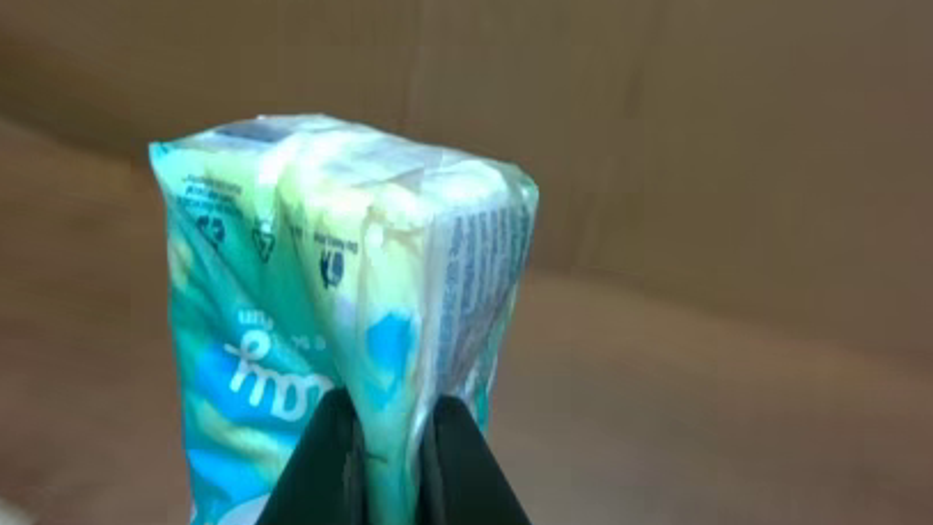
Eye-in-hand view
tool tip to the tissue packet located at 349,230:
3 centimeters
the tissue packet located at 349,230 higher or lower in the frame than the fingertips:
higher
